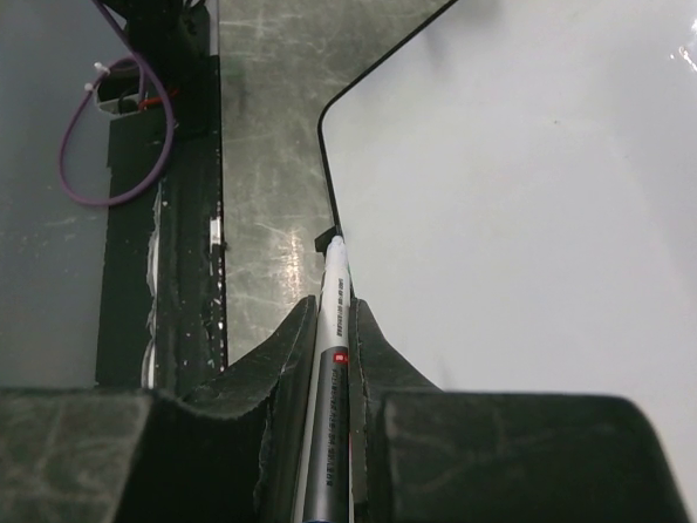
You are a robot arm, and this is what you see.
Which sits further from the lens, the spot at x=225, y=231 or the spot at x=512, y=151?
That's the spot at x=225, y=231.
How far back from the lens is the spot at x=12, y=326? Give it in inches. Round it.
It's about 17in away.
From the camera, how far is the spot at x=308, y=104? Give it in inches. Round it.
That's 19in.
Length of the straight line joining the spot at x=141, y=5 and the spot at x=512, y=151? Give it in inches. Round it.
They're about 14in apart.
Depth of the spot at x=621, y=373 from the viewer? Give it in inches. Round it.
9in from the camera.
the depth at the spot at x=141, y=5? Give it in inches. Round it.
Roughly 16in from the viewpoint.
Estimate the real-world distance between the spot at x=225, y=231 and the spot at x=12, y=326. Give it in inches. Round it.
My estimate is 9in.
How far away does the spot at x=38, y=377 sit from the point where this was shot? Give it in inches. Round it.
About 16in from the camera.
